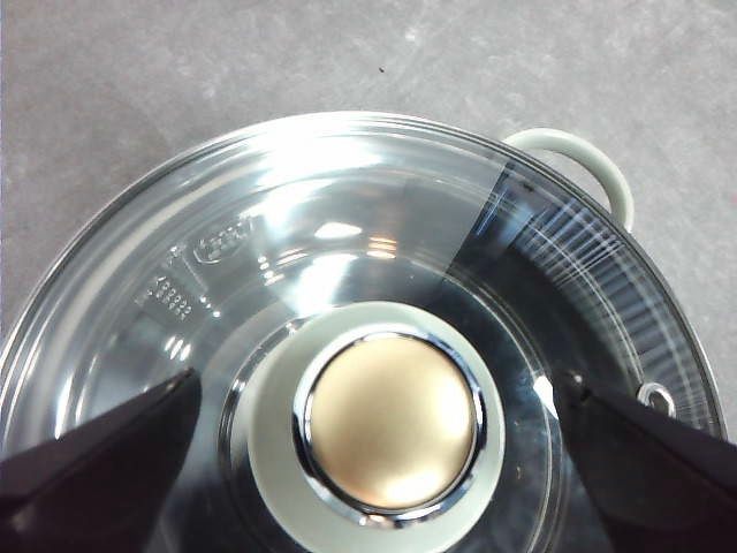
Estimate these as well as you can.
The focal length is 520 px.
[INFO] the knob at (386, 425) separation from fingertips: 0.5 in
